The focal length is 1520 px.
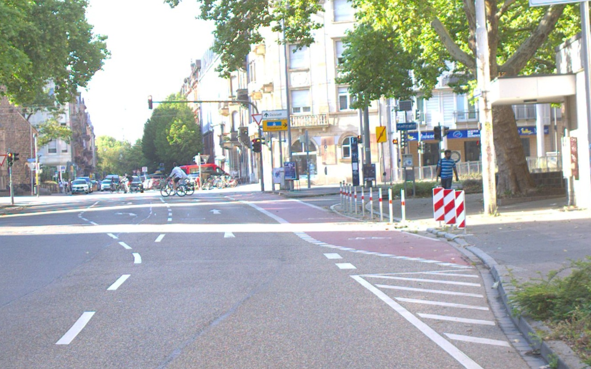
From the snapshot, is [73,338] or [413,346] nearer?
[413,346]

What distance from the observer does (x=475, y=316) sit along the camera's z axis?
15.8 metres

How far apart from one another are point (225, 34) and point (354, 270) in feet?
99.4

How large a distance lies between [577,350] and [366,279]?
353 inches

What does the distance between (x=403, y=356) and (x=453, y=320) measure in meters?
2.76

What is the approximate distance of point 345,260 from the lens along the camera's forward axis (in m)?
25.9

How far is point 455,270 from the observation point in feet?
73.4

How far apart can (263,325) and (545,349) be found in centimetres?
333

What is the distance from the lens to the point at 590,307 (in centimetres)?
1339

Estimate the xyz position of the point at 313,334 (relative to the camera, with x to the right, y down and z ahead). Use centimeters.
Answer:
(16, 139, 1412)

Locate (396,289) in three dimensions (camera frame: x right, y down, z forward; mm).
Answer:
(1275, 1315, 19191)

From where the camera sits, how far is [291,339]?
44.9ft

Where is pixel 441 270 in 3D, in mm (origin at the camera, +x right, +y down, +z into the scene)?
(2175, 1270, 22622)

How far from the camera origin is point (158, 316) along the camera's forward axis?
16.0 metres

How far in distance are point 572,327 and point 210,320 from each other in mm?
3913

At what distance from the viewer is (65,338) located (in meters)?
14.0

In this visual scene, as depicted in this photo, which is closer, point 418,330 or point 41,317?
point 418,330

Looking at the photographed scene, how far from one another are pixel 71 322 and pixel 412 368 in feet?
16.2

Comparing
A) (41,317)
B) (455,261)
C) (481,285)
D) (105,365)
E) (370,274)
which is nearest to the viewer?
(105,365)

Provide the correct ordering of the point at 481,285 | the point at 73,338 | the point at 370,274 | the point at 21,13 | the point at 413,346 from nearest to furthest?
the point at 413,346 → the point at 73,338 → the point at 481,285 → the point at 370,274 → the point at 21,13

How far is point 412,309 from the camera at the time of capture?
16.5 meters

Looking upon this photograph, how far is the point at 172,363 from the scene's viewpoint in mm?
12065

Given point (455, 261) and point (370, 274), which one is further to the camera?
point (455, 261)
